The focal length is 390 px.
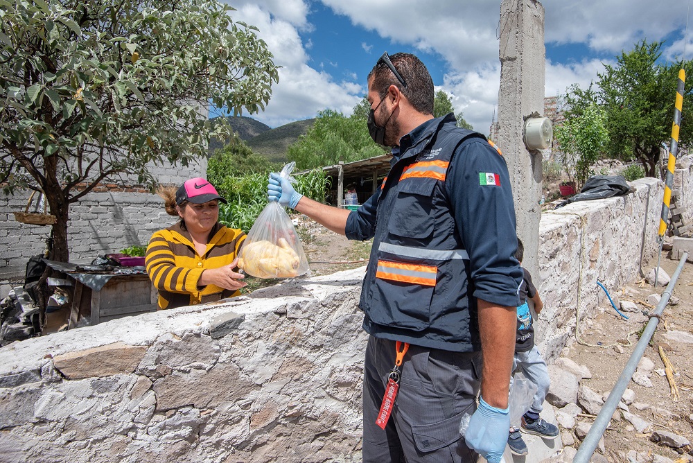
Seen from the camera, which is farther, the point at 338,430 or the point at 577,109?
the point at 577,109

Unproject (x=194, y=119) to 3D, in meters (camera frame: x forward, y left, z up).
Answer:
(3.34, 1.31, 0.97)

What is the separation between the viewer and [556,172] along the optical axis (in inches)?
531

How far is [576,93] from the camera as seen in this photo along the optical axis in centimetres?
1413

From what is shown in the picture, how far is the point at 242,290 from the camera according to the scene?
18.3 feet

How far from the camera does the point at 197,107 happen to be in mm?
3365

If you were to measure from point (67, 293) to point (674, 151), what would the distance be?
7.64 metres

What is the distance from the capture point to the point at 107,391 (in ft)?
4.47

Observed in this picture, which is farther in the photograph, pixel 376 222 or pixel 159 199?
pixel 159 199

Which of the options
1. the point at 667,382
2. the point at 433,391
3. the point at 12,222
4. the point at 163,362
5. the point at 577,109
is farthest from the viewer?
the point at 577,109

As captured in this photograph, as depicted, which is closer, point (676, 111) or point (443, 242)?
point (443, 242)

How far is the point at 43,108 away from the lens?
3.02 meters

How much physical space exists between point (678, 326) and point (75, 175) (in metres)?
6.83

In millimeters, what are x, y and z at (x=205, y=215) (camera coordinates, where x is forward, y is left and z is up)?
(2166, 789, 87)

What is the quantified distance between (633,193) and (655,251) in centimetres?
234

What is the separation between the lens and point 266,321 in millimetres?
1701

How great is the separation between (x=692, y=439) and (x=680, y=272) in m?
4.57

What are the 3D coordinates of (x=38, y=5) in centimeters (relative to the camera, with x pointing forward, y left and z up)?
(231, 184, 134)

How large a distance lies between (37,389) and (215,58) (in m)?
2.73

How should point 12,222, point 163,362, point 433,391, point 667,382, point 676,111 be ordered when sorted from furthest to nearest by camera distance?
1. point 12,222
2. point 676,111
3. point 667,382
4. point 163,362
5. point 433,391

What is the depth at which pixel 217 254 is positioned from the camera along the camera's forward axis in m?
2.22

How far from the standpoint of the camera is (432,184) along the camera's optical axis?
1.22 metres

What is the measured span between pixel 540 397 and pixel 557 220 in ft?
5.37
